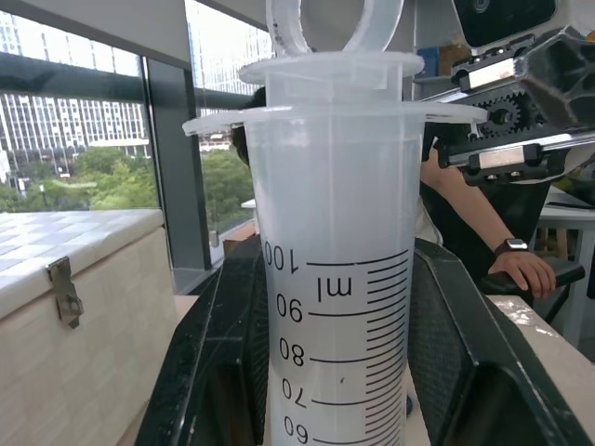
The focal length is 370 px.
the syringe at (338, 278) depth value: 70 mm
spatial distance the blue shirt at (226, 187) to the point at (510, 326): Not in this picture
